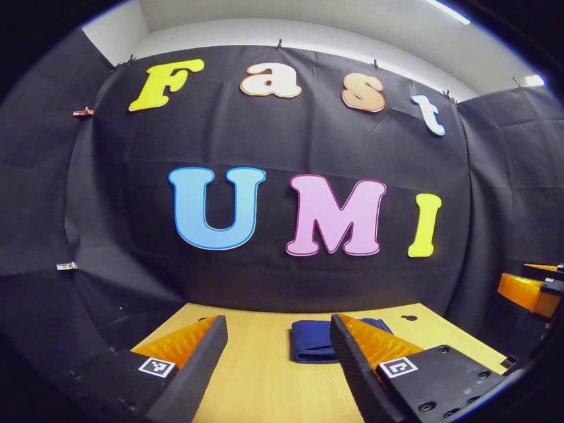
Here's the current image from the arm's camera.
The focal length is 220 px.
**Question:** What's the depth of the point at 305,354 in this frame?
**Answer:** 50.8 cm from the camera.

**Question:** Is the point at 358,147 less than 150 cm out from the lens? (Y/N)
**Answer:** Y.

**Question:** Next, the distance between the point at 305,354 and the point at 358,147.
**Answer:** Best guess: 83.9 cm.

